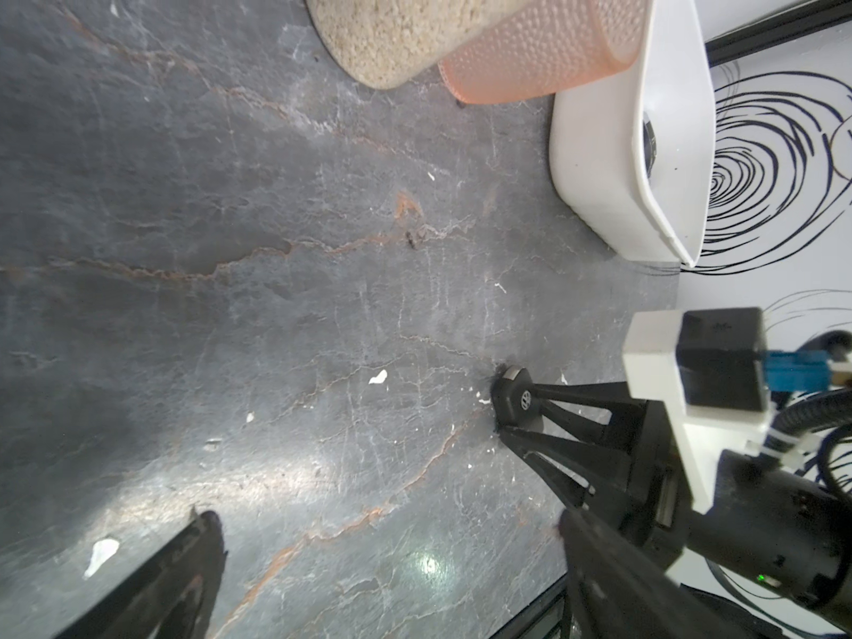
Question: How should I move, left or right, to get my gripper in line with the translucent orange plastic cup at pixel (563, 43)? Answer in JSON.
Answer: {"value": "right"}

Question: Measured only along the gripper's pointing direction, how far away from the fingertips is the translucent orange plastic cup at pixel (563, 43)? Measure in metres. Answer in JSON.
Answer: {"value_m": 0.113}

